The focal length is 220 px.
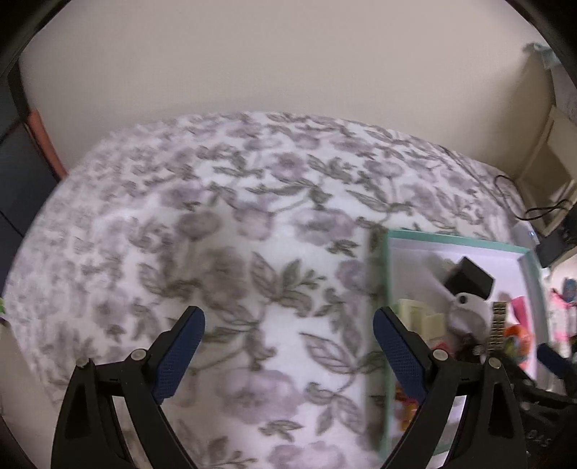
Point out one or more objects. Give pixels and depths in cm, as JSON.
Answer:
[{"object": "floral bedspread", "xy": [234, 216], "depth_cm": 26.4}, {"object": "box", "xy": [388, 288], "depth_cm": 18.2}]

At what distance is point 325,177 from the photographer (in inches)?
11.64

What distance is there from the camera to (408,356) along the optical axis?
0.072 m

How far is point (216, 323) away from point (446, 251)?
274 millimetres

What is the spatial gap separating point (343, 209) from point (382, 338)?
19.1 cm

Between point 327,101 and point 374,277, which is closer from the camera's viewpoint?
point 374,277

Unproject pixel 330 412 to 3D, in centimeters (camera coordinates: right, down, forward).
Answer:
(3.7, 14.0, 14.9)

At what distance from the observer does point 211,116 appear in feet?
1.437

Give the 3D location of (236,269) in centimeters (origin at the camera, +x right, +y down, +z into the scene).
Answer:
(-5.3, 2.2, 22.6)

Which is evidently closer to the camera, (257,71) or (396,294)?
(396,294)

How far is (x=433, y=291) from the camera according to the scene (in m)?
0.200

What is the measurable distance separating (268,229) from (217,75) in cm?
41.8

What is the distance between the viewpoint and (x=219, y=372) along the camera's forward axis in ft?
0.556

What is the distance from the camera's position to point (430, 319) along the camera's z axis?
16.3cm

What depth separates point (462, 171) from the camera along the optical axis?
12.45 inches

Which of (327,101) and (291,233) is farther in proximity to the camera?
(327,101)

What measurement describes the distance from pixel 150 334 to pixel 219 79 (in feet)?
1.698

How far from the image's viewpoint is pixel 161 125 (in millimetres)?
449
